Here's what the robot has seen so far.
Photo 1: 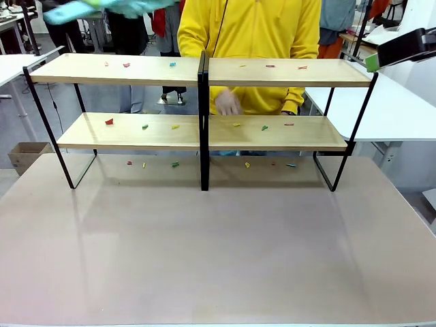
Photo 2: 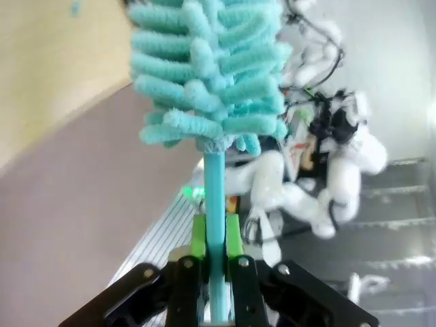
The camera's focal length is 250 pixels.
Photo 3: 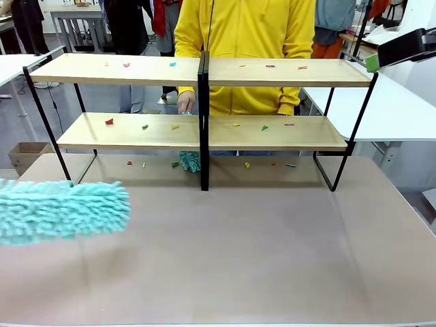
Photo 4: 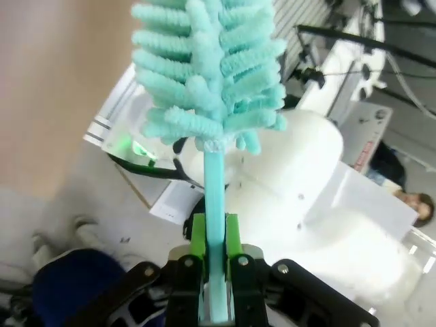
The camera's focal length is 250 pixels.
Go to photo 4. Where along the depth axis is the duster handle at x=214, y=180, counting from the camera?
Approx. 12 centimeters.
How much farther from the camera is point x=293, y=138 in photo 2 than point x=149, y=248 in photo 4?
42 centimeters.
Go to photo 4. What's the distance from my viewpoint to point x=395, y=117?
Approx. 221 centimeters.
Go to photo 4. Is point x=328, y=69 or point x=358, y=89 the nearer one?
Point x=328, y=69.
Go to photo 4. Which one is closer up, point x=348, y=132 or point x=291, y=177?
Point x=291, y=177.
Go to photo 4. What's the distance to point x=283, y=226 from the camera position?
Approx. 29 centimeters.
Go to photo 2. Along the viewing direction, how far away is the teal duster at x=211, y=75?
Approx. 10 centimeters.
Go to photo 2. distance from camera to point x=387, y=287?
Approx. 209 centimeters.
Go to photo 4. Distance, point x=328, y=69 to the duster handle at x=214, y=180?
Approx. 82 centimeters.
